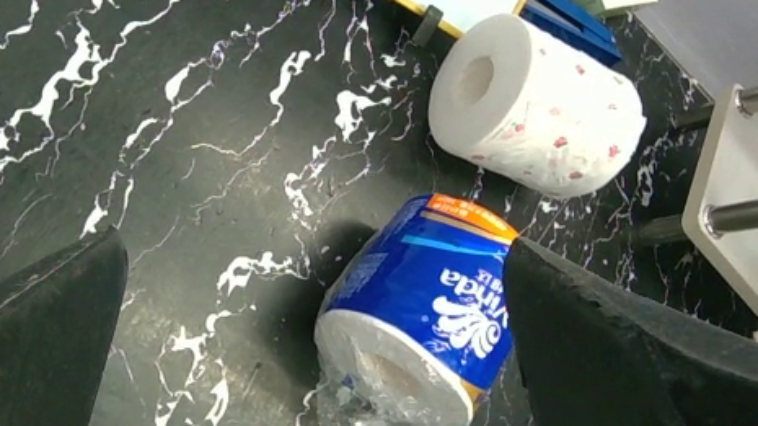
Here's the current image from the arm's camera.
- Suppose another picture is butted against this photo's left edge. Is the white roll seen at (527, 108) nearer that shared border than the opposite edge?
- No.
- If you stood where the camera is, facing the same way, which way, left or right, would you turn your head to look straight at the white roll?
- Right.
